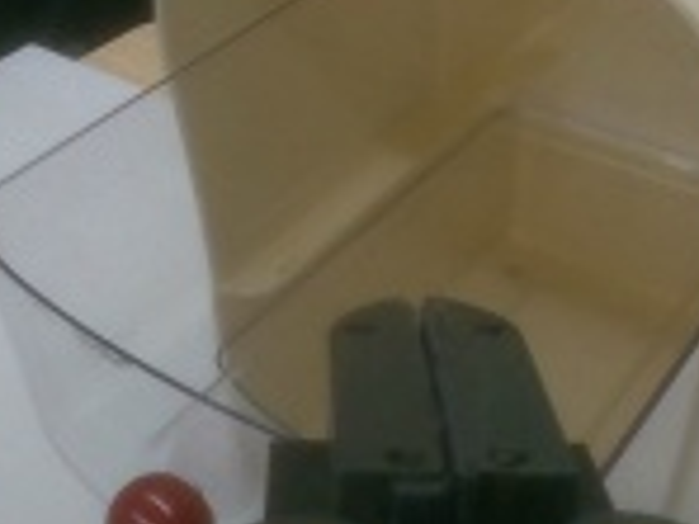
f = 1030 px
Range to the spot at (460, 365) (cm)? Number only.
Answer:
9.7
Depth to the spot at (120, 431), please. Give it in cm. Number only.
Answer:
17.0
What depth would a depth sensor at the camera report for the spot at (314, 262) (cm)? Number only.
Answer:
27.3
What's the depth of the spot at (205, 92) in this frame (cm)? Number only.
Answer:
22.5
Camera-wise, the spot at (592, 342) or the spot at (224, 7), which is closer?
Answer:
spot at (224, 7)
How far is the spot at (120, 431) away from the spot at (314, 262) (cm)? Number only.
Answer:
11.1
The spot at (441, 266) — depth (cm)? Number only.
Answer:
34.8
